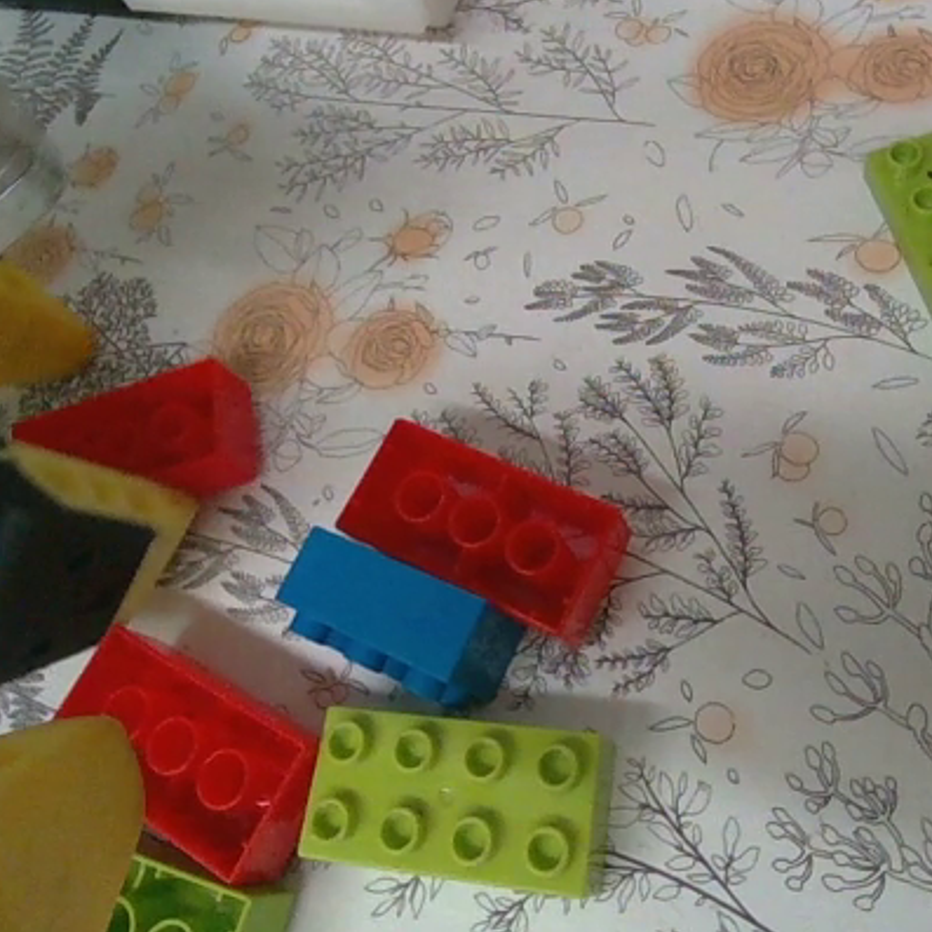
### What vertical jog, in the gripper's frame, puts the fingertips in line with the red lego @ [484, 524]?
Down: 4.7 cm

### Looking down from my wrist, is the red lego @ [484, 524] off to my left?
Yes

